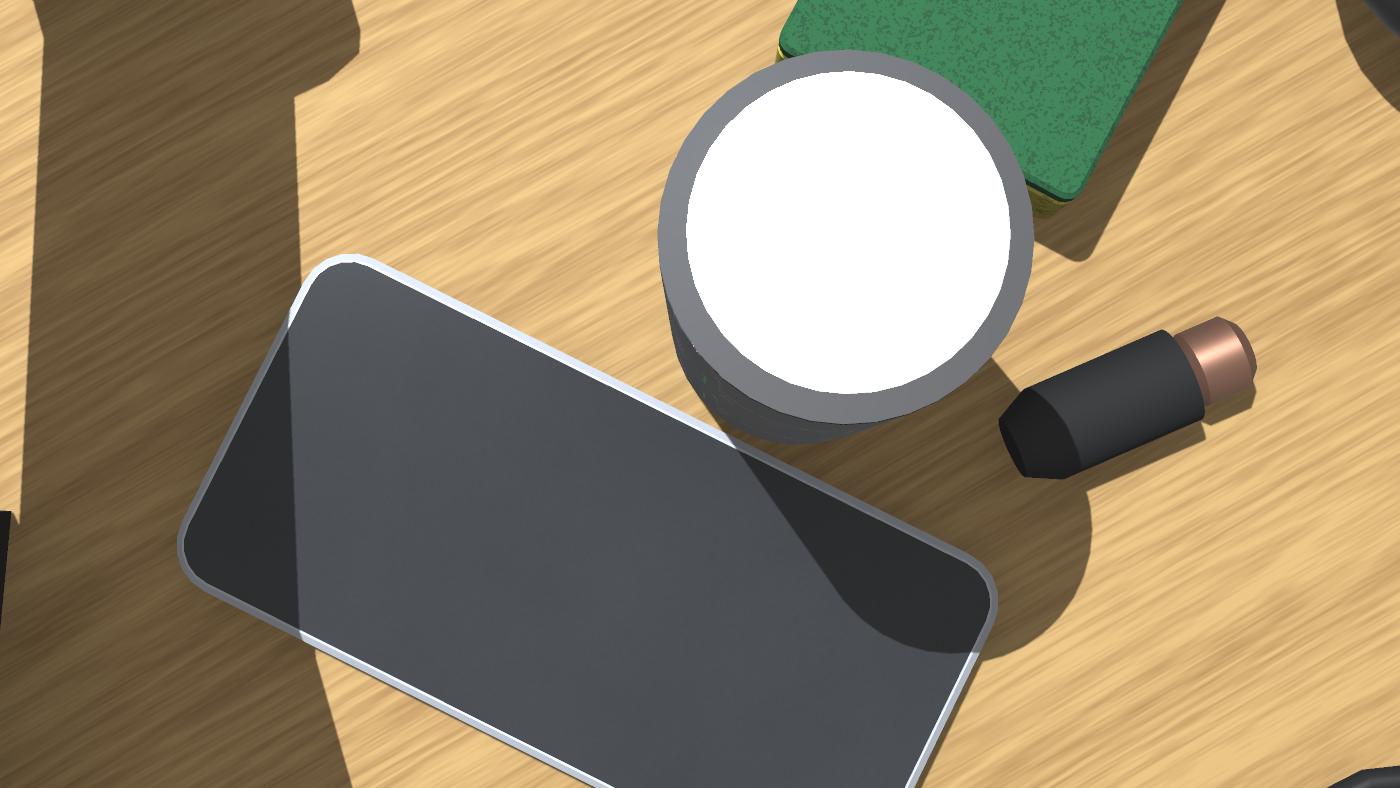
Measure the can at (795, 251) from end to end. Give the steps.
Real span ≈ 5.3 cm
Opposite edges: (663, 285), (1028, 194)
Span in the image = √((1028 - 663)² + (285 - 194)²) = 376 px
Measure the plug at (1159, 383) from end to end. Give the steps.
Real span ≈ 5.3 cm
Opposite edges: (1007, 449), (1250, 344)
Span in the image = √((1250 - 1007)² + (449 - 344)²) = 265 px
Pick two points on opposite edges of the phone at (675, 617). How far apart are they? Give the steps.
Real span ≈ 15.8 cm
Opposite edges: (242, 403), (933, 745)
Span in the image = √((933 - 242)² + (745 - 403)²) = 771 px
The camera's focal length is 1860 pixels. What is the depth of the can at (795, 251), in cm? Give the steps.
Depth = focal length · real span / span in the image = 1860 · 5.3 / 376 = 26.2 cm
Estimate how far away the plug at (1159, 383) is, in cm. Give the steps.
Depth = focal length · real span / span in the image = 1860 · 5.3 / 265 = 37.2 cm
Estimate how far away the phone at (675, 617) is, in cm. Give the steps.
Depth = focal length · real span / span in the image = 1860 · 15.8 / 771 = 38.1 cm
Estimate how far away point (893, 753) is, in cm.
37.9
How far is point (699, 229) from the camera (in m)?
0.258
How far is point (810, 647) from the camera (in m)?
0.380
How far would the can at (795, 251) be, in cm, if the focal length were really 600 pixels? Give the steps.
Depth = focal length · real span / span in the image = 600 · 5.3 / 376 = 8.5 cm
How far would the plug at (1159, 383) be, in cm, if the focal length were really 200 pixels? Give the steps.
Depth = focal length · real span / span in the image = 200 · 5.3 / 265 = 4.0 cm
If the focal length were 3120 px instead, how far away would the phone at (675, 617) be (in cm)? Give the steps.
Depth = focal length · real span / span in the image = 3120 · 15.8 / 771 = 63.9 cm
